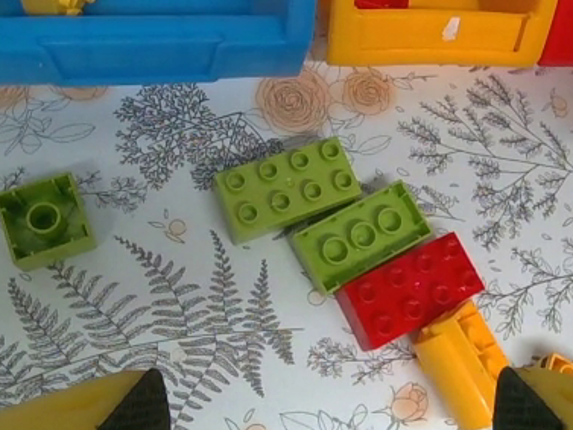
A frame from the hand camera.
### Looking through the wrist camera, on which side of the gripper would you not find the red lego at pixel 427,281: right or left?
Left

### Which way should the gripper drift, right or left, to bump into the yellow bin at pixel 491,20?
Right

